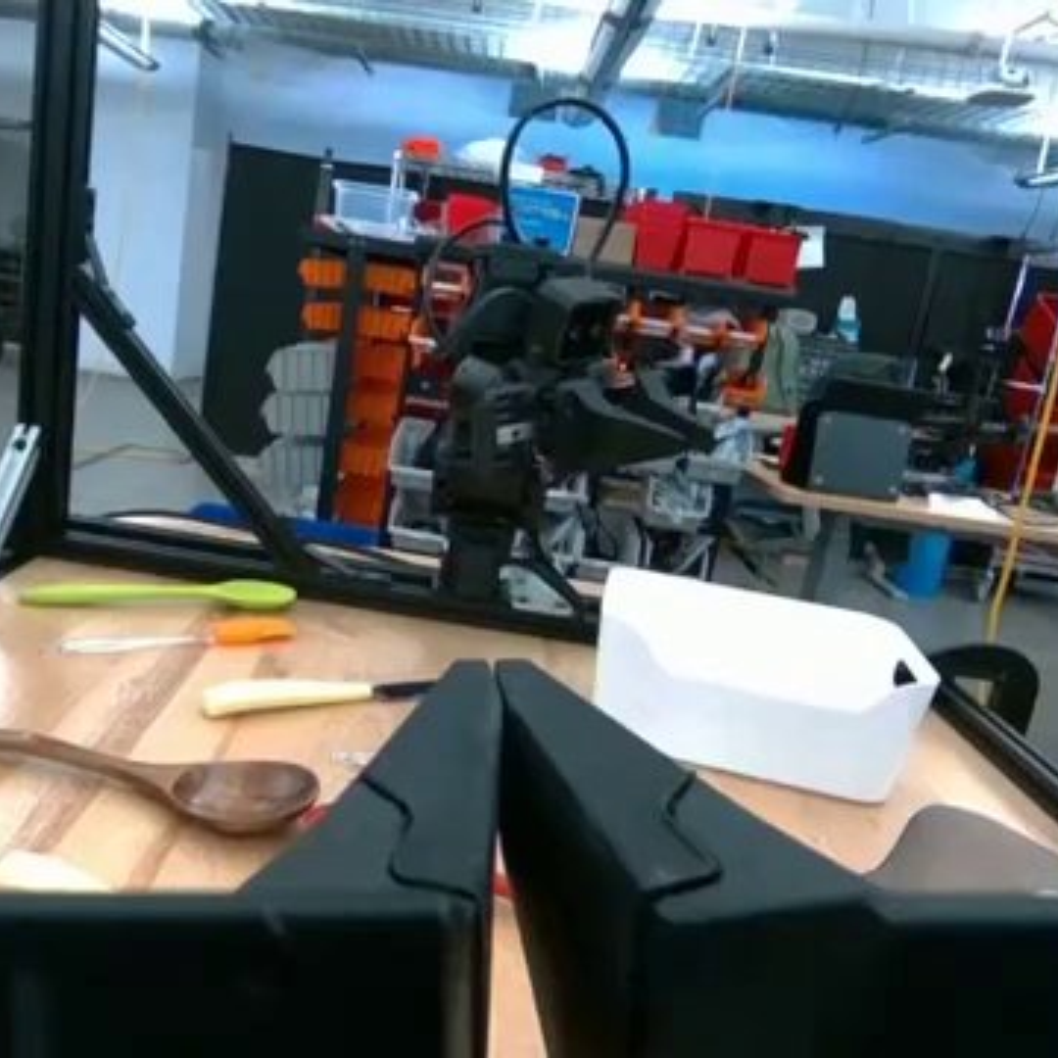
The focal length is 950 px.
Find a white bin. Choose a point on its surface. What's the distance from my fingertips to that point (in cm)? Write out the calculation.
Where the fingertips would meet: at (490, 697), depth: about 10.9 cm
White bin: at (721, 645), depth: about 66.7 cm
Forward = object depth - fingertip depth = 66.7 - 10.9 = 55.8 cm
Right of the fingertips: about 21.7 cm
Down from the fingertips: about 5.9 cm
Distance = sqrt(forward^2 + right^2 + down^2) = sqrt(55.8^2 + 21.7^2 + 5.9^2) = 60.2 cm
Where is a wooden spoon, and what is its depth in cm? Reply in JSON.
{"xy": [236, 794], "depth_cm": 44.8}
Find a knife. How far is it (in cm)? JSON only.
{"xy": [245, 695], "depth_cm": 57.3}
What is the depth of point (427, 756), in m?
0.079
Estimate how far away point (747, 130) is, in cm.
477.0
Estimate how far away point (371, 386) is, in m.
2.860
